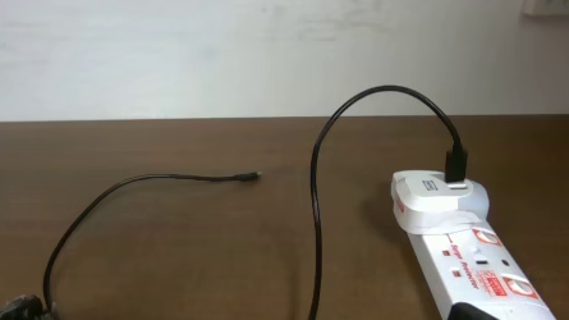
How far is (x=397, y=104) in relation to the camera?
0.626 meters

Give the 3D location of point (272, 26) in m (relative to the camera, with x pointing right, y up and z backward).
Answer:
(-0.017, 0.181, -0.565)

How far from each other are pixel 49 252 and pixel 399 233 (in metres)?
0.321

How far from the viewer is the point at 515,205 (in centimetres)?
43.5

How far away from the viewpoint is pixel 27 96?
59.6 cm

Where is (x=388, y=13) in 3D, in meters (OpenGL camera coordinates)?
(0.135, 0.193, -0.564)

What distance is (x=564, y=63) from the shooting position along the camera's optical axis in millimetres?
605

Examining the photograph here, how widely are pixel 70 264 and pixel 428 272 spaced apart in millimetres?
297

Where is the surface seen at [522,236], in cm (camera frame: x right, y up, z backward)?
(21.4, -6.9, -39.2)

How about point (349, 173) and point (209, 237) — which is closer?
point (209, 237)

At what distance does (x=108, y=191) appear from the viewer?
44.6 cm

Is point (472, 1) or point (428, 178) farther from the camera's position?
point (472, 1)

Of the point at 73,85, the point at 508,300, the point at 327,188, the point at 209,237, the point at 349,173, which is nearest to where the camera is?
the point at 508,300

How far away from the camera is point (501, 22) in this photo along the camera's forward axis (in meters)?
0.576

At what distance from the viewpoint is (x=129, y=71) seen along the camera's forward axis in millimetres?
585

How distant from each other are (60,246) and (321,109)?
0.399 m

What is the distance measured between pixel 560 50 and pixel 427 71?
0.575 ft

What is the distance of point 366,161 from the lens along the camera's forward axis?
51.1 centimetres

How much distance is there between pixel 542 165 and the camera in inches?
19.93

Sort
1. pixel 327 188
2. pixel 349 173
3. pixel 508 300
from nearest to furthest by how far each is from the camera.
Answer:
1. pixel 508 300
2. pixel 327 188
3. pixel 349 173

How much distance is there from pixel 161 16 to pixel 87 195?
0.264 metres

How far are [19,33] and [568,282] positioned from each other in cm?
68.8

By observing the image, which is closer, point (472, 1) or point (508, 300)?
point (508, 300)
